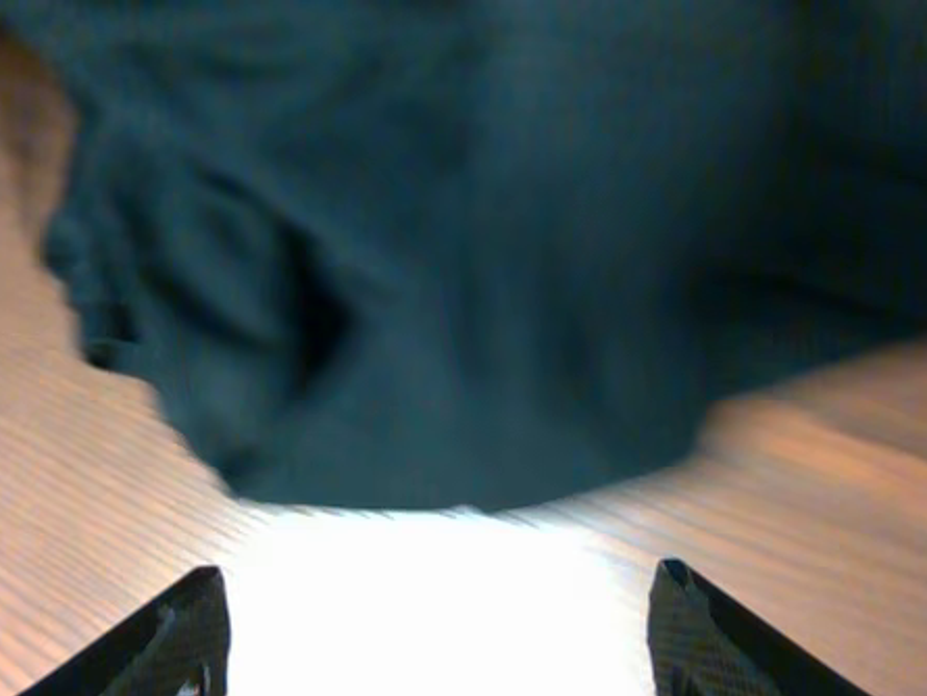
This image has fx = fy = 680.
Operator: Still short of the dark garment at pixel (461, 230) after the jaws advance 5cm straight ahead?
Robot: yes
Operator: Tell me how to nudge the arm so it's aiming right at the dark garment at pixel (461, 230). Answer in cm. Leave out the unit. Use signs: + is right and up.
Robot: [0.7, 2.8]
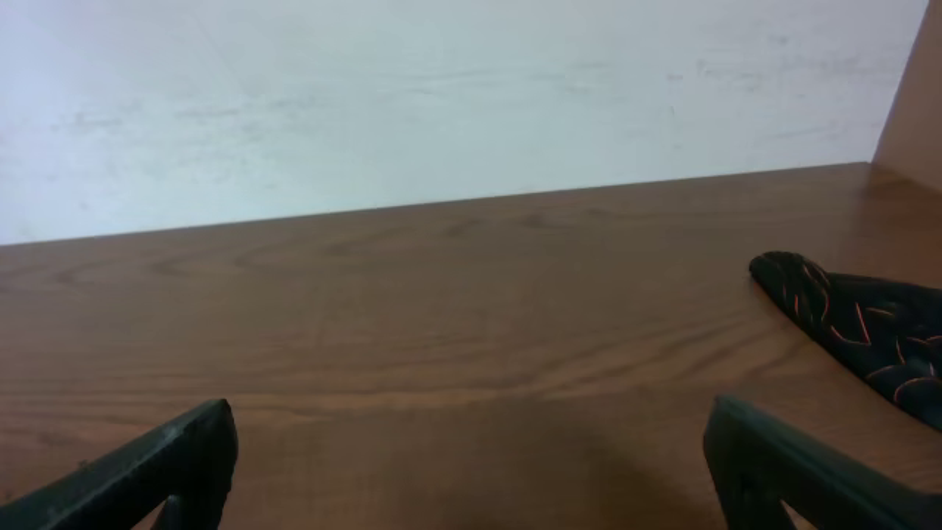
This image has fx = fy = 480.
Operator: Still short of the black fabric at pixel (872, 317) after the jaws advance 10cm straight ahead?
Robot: yes
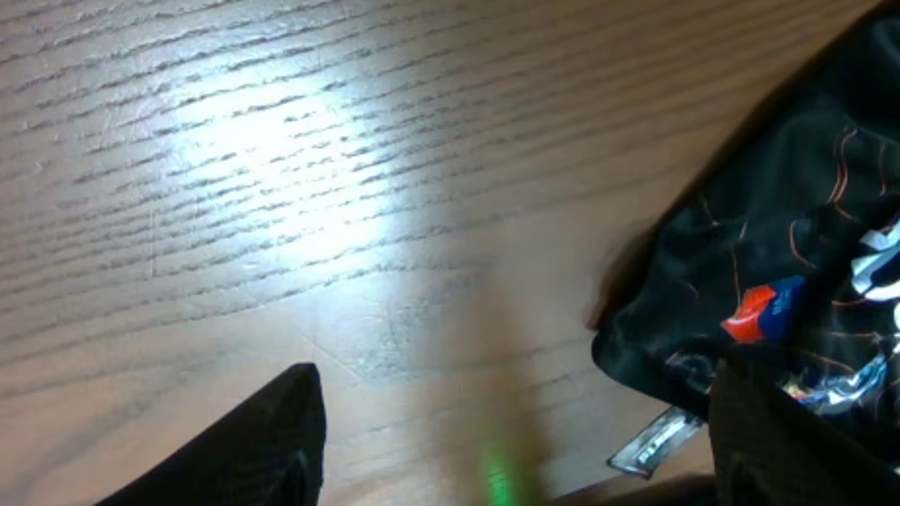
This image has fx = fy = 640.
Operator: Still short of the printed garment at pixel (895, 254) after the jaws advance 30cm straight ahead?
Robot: no
